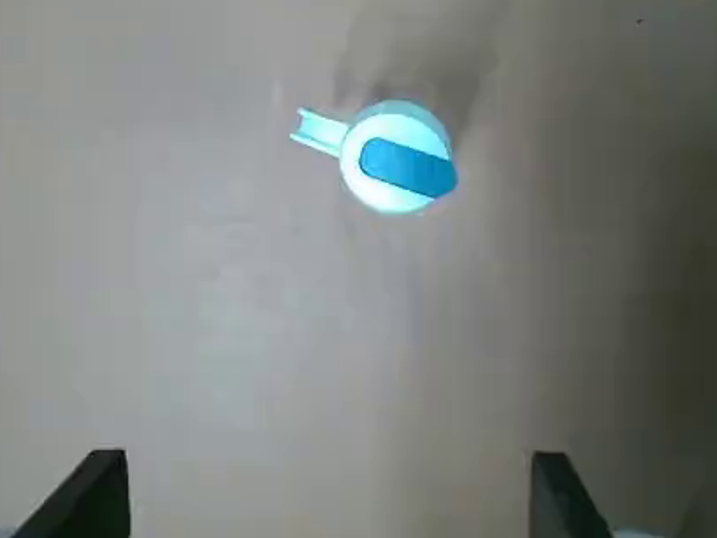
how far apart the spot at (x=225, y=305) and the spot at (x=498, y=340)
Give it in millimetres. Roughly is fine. 238mm
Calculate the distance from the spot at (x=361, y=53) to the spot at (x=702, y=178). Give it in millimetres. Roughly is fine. 298mm
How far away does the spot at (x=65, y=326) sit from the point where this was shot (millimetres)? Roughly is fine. 610mm
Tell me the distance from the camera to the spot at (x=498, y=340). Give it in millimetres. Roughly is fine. 592mm
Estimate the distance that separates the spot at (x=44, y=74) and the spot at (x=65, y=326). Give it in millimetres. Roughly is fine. 217mm
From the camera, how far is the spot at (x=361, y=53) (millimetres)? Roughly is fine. 543mm
